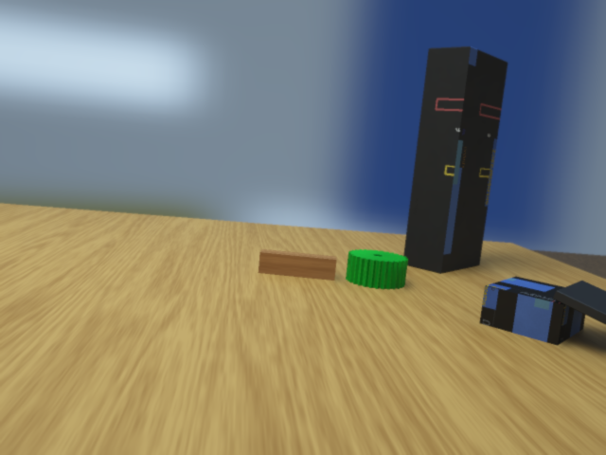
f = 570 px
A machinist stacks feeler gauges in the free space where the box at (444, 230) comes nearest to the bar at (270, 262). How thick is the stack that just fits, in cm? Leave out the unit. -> 10.6
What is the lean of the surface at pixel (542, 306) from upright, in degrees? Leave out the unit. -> 0
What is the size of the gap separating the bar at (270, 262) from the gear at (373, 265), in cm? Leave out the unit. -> 0.9
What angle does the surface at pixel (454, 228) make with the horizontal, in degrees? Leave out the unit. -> 90
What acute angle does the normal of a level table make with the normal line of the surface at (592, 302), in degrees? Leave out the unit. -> 13
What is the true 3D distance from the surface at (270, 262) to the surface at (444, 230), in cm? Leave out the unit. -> 17.0
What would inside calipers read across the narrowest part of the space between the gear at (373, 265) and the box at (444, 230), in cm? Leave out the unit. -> 6.3
